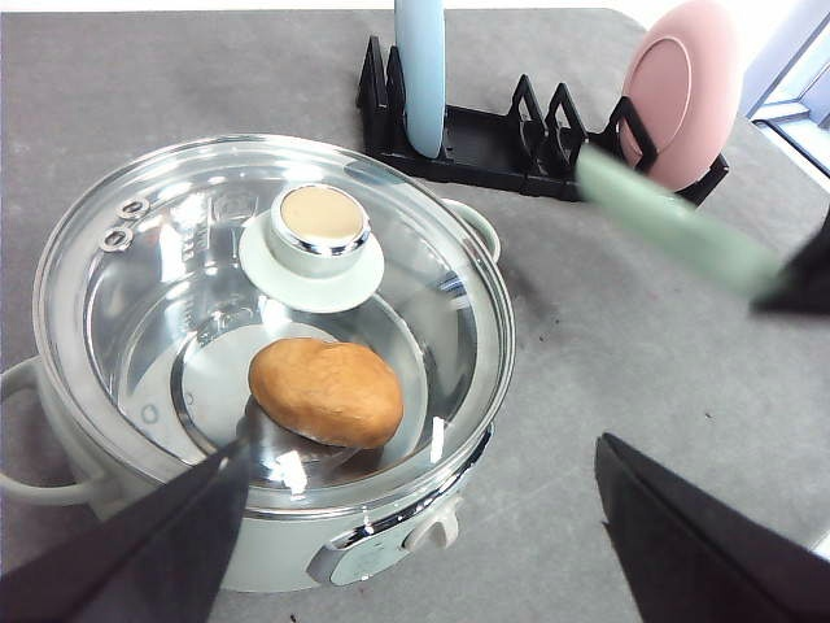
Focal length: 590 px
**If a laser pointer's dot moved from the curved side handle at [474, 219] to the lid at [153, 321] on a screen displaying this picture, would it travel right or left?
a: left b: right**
a

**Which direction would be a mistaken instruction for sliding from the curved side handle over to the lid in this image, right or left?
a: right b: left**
a

